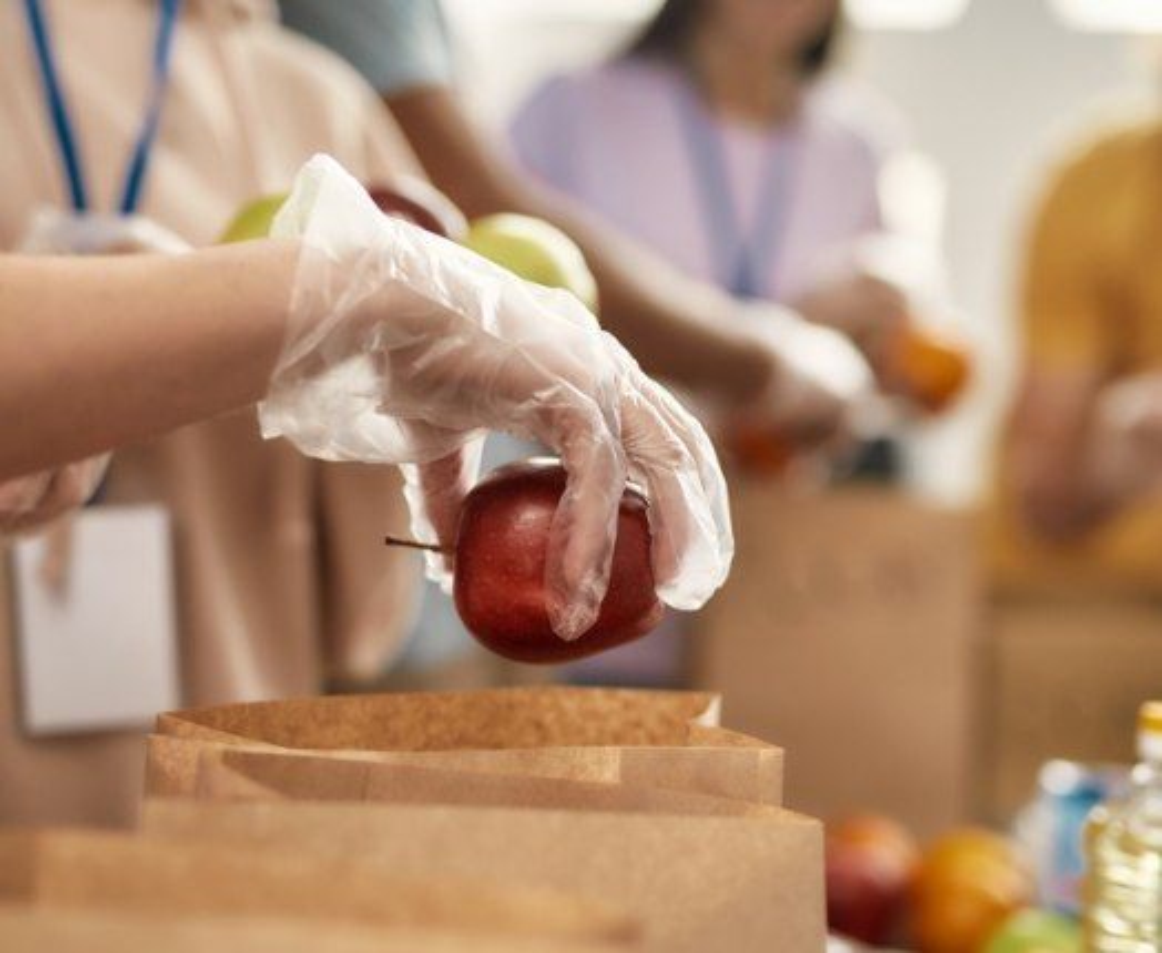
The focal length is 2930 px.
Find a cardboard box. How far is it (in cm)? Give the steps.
Pixel: (852, 650)
Opposite edges: (790, 490), (919, 832)
Span in pixels = √((919 - 790)² + (832 - 490)²) = 366 px
True span ≈ 28.7 cm
Distance = focal length × true span / span in pixels = 2930 × 28.7 / 366 = 229.8 cm
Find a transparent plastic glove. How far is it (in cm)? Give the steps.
Pixel: (473, 377)
Opposite edges: (273, 236), (726, 564)
Span in pixels = √((726 - 273)² + (564 - 236)²) = 559 px
True span ≈ 23.1 cm
Distance = focal length × true span / span in pixels = 2930 × 23.1 / 559 = 121.1 cm
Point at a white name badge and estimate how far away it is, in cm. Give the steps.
Pixel: (96, 623)
Opposite edges: (83, 730), (111, 508)
Span in pixels = √((111 - 83)² + (730 - 508)²) = 224 px
True span ≈ 11.6 cm
Distance = focal length × true span / span in pixels = 2930 × 11.6 / 224 = 151.7 cm
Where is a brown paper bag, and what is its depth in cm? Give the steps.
Pixel: (493, 736)
Opposite edges: (160, 728), (781, 754)
Span in pixels = √((781 - 160)² + (754 - 728)²) = 622 px
True span ≈ 25.9 cm
Distance = focal length × true span / span in pixels = 2930 × 25.9 / 622 = 122.0 cm
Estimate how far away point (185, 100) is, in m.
1.549
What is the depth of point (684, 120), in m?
2.374
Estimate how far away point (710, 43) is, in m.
2.392
